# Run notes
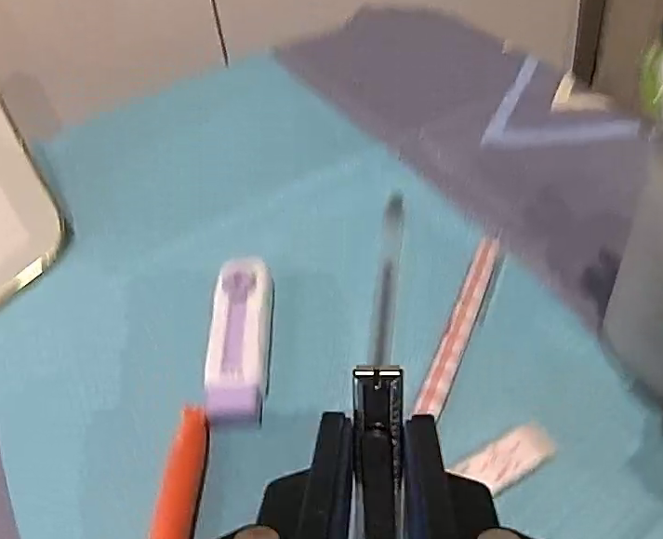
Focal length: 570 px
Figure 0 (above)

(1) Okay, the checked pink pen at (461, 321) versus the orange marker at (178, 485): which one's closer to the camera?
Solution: orange marker
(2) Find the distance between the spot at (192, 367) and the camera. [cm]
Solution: 23.6
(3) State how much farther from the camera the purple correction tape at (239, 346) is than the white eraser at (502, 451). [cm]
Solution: 4.0
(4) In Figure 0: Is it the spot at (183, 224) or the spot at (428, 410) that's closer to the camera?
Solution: spot at (428, 410)
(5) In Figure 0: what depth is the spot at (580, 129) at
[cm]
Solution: 31.8
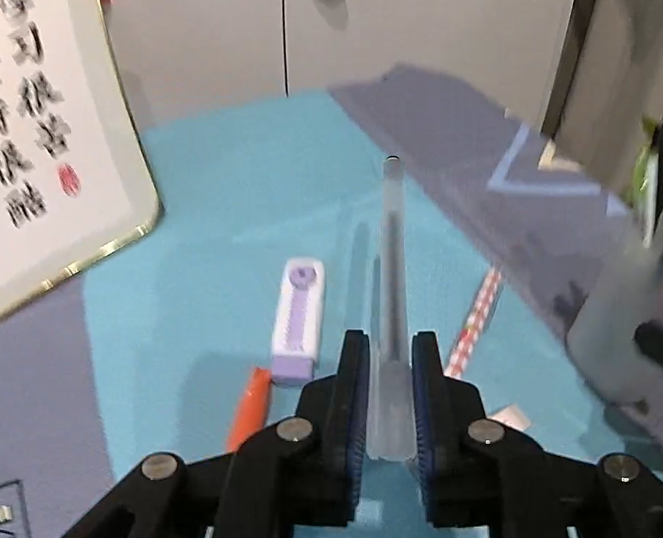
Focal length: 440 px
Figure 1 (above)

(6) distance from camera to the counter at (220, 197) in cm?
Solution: 31.8
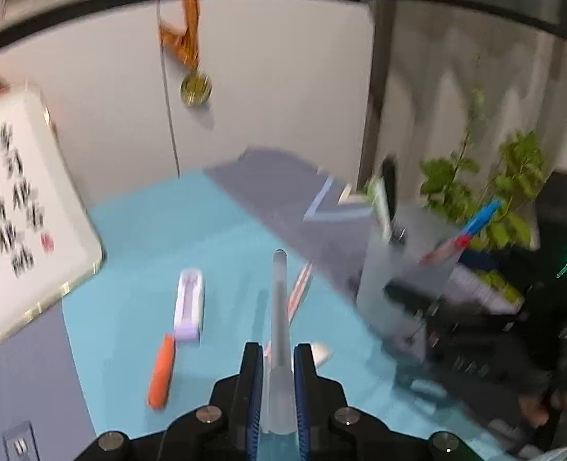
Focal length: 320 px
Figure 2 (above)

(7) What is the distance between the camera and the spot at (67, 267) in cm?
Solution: 28.9
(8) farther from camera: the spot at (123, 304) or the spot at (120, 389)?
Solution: spot at (123, 304)
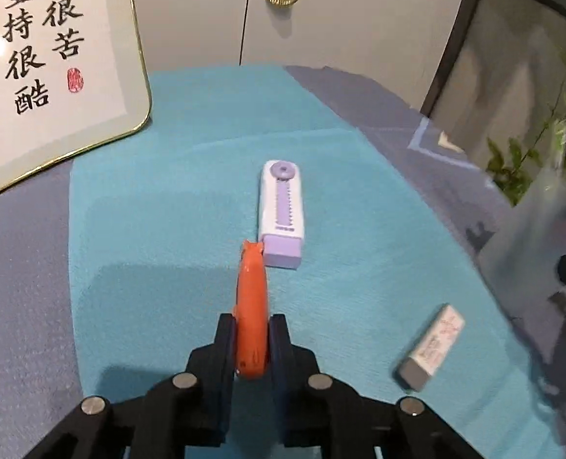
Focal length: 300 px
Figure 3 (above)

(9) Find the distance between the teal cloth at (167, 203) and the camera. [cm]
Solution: 16.8
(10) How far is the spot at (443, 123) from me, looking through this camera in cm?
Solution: 78.1
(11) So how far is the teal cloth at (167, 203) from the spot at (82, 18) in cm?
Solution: 16.7
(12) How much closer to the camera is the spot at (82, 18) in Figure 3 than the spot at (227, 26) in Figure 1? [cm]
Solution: 36.3
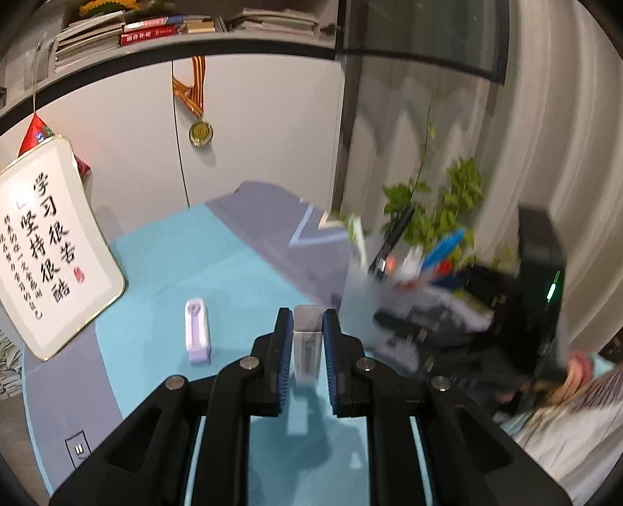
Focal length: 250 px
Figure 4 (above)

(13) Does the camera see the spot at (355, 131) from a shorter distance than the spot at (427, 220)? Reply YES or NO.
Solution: NO
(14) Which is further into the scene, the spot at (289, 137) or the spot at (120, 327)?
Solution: spot at (289, 137)
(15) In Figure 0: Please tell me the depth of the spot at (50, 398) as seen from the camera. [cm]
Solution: 23.3
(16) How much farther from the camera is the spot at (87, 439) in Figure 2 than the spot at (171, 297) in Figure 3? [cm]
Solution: 3.7
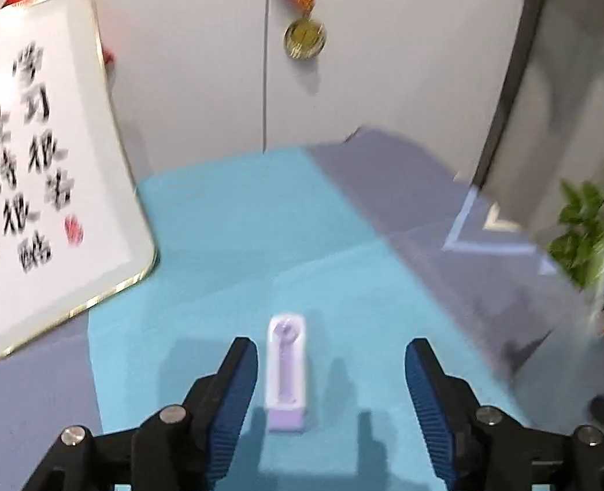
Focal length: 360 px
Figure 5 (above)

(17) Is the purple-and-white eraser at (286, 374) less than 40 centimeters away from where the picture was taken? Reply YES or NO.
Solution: YES
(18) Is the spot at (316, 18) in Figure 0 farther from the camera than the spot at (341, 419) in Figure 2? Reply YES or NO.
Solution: YES
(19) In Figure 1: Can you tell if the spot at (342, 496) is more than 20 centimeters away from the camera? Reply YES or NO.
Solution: NO
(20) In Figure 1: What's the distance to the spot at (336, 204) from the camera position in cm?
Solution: 31.0
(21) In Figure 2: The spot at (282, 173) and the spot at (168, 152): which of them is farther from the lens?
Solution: spot at (168, 152)
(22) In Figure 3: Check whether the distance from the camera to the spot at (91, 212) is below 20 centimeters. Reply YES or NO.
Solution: YES
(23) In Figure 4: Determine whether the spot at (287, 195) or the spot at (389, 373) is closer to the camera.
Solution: spot at (389, 373)
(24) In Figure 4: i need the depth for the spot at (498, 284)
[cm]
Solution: 17.5
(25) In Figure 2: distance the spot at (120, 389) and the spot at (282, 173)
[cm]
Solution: 37.9
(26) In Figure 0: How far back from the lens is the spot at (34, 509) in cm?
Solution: 19.6
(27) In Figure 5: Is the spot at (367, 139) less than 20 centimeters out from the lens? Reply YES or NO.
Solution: NO
